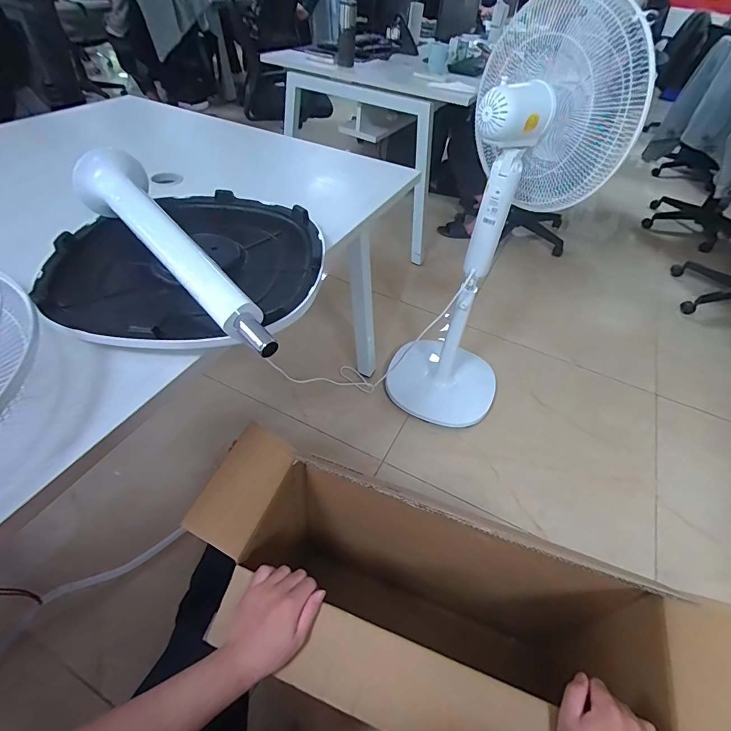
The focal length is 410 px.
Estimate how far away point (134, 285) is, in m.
0.60
